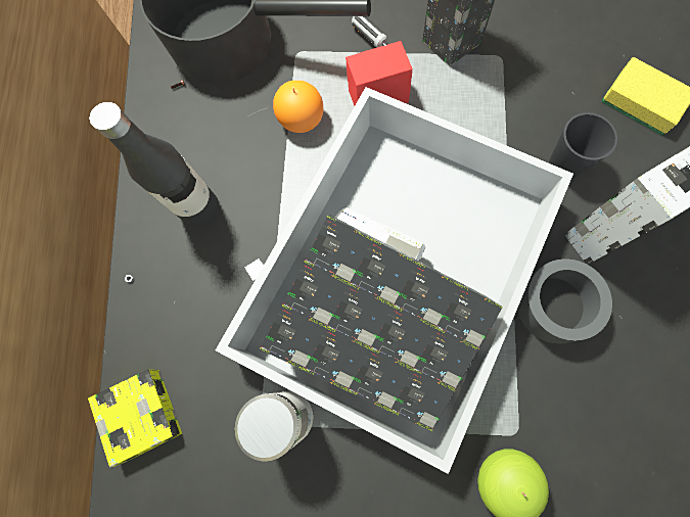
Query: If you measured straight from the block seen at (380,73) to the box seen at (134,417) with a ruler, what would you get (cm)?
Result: Around 55.5cm, point to point.
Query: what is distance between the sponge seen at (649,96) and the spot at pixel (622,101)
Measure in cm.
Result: Estimated: 3.5cm.
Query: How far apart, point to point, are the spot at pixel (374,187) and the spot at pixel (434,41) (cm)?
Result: I get 25.7cm.
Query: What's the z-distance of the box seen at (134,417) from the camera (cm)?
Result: Its depth is about 55.4cm.
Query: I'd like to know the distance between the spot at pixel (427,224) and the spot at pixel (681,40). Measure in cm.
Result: Roughly 52.1cm in a straight line.
